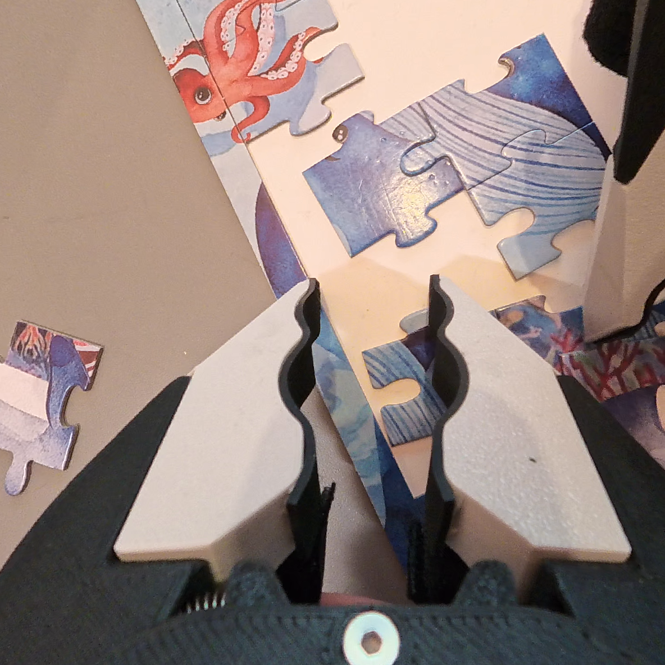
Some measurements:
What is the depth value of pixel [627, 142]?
Roughly 8.0cm.
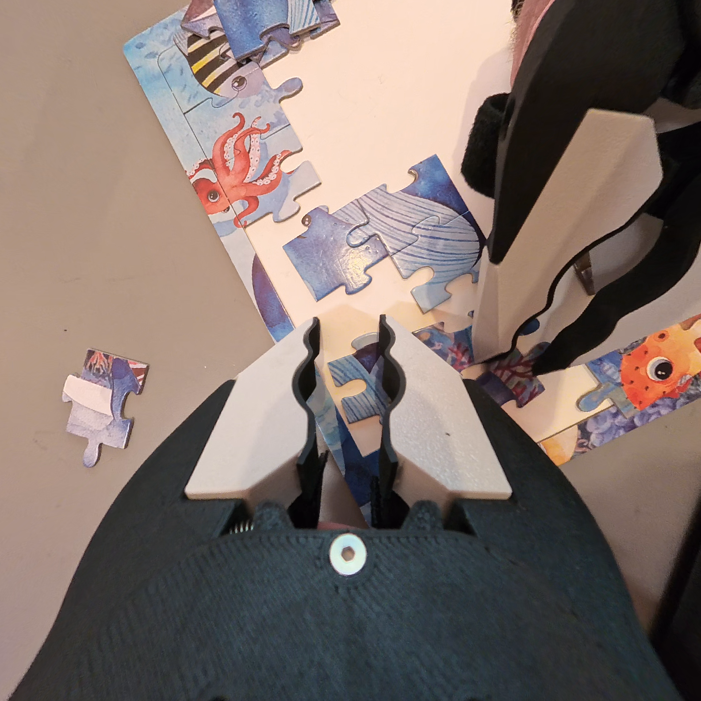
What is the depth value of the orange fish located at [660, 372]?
Roughly 14.8cm.
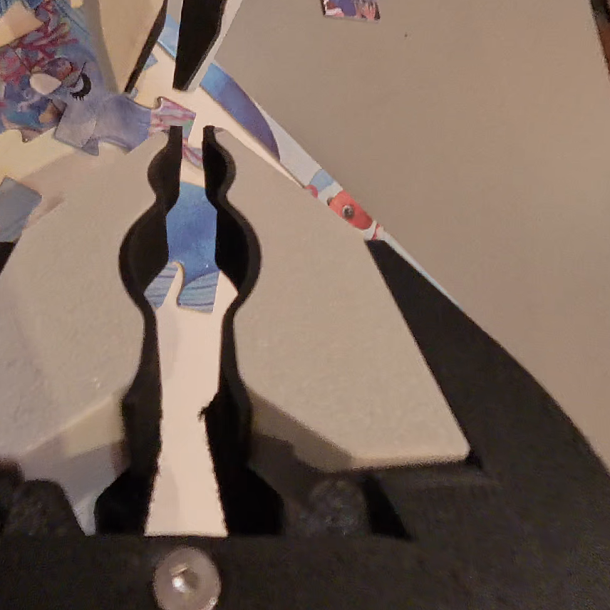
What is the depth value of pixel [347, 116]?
Roughly 25.9cm.
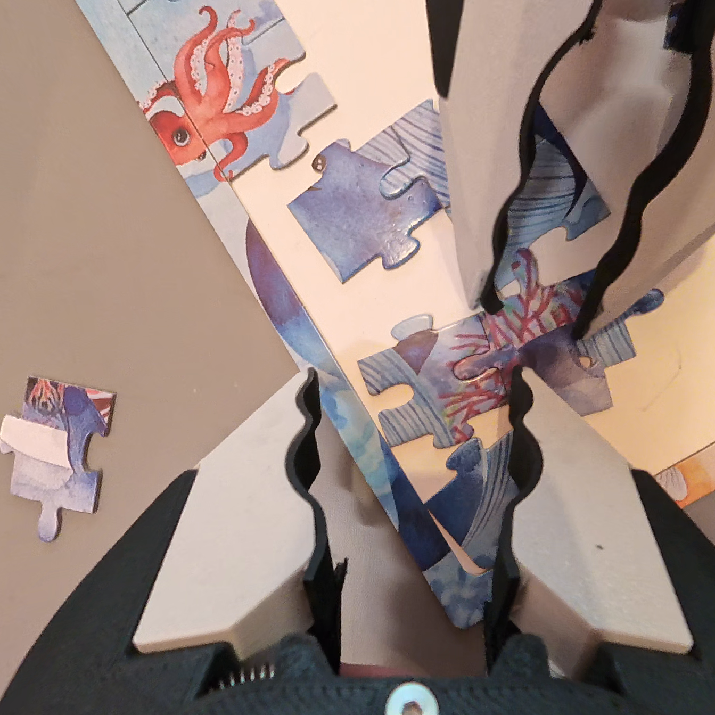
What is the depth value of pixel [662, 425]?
Roughly 13.8cm.
